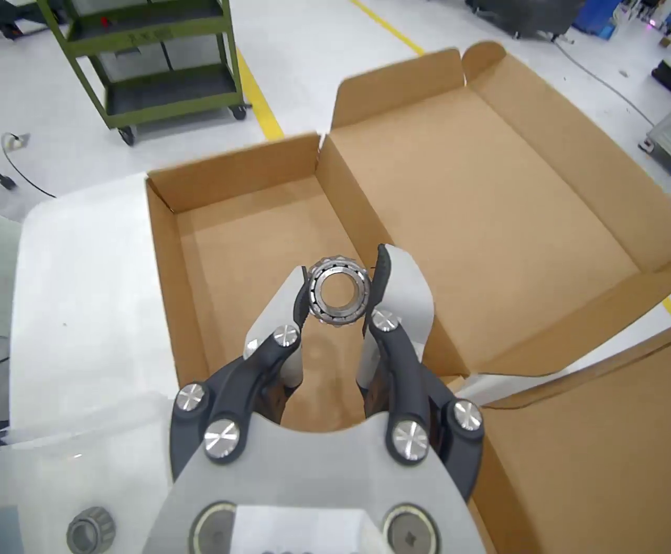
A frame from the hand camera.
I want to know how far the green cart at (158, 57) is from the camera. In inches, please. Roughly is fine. 46 inches.
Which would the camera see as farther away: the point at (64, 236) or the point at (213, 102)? The point at (213, 102).
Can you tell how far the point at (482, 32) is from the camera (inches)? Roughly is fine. 86 inches.
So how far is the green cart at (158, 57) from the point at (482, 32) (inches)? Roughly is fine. 110 inches.
